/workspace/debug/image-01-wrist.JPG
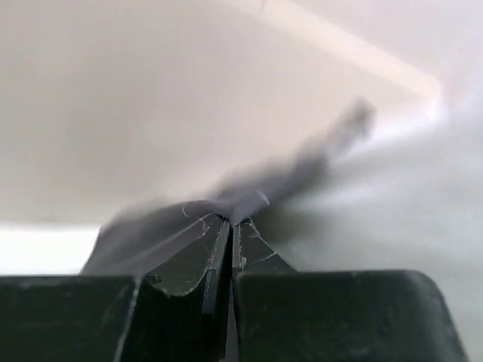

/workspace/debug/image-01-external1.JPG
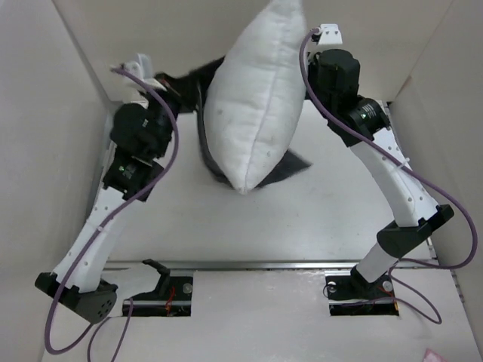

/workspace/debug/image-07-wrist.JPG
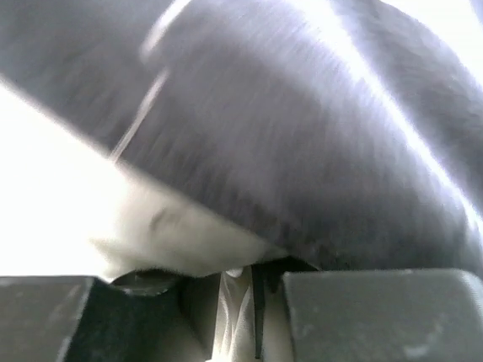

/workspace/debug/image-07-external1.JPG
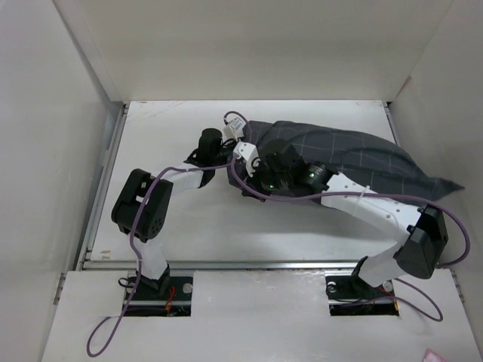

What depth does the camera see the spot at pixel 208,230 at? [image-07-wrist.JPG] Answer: approximately 7.5 centimeters
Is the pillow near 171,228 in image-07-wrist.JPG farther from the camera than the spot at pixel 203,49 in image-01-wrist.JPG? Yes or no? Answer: no
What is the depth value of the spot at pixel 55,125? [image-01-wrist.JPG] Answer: approximately 52.1 centimeters
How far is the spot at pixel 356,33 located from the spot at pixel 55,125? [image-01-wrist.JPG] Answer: approximately 55.9 centimeters
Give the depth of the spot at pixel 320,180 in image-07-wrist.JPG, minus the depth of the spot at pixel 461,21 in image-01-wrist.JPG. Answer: -59.4 centimeters
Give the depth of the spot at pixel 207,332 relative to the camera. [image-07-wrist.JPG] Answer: approximately 10.2 centimeters
